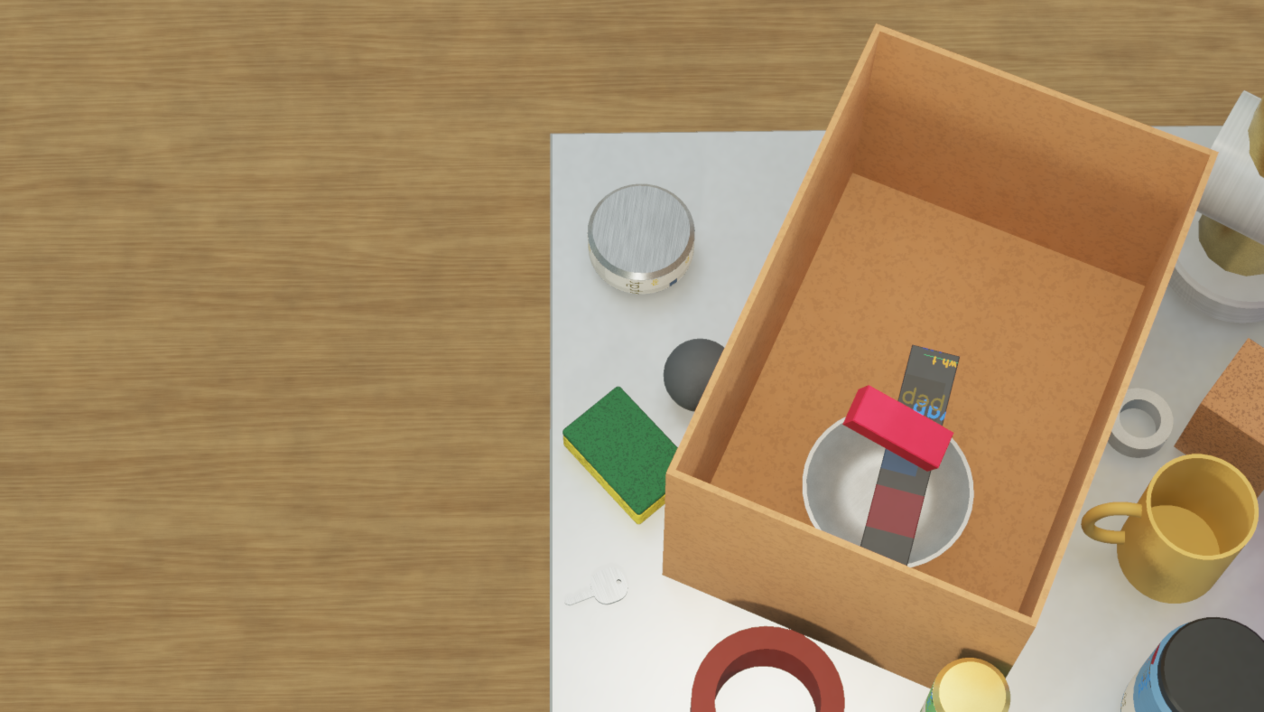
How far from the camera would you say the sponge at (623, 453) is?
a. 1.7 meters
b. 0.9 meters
a
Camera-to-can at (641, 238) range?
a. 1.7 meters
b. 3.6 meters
a
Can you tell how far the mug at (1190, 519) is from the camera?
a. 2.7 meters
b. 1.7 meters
b
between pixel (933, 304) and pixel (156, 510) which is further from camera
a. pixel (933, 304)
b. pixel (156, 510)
b
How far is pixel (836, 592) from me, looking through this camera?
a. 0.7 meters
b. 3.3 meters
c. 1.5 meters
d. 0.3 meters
c
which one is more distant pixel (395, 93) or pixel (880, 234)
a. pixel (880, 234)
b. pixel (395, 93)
b
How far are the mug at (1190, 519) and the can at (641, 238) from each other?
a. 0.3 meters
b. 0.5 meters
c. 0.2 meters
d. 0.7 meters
b
